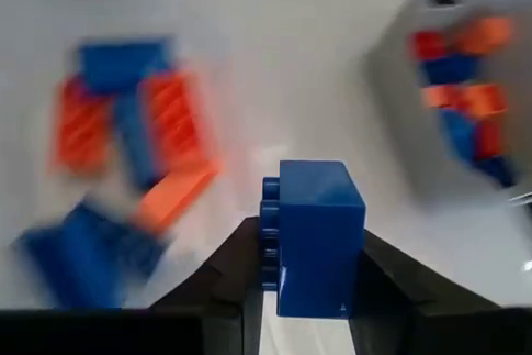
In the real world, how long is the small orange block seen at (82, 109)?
Looks like 2.2 inches.
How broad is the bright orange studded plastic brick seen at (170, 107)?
Something like 1.2 inches.
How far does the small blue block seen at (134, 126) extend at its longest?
Somewhere around 2.6 inches.
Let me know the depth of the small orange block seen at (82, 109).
9.5 inches or so.
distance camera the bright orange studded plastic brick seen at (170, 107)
Roughly 9.4 inches.
